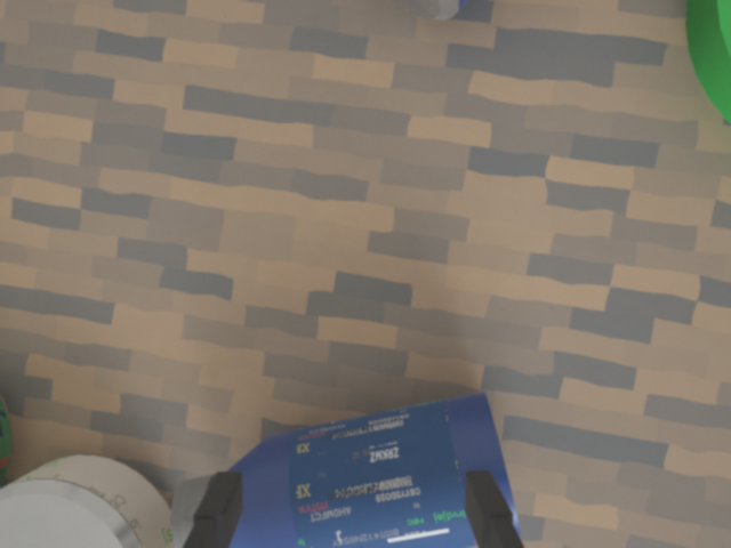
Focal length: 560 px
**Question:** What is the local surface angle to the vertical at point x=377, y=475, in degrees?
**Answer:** About 63°

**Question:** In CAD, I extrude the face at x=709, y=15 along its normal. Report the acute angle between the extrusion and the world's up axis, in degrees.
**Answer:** About 90°

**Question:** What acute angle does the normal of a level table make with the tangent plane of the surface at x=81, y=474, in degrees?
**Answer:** About 0°

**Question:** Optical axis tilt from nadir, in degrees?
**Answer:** About 7°

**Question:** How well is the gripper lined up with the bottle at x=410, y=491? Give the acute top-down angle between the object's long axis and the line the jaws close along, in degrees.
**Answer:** About 14°

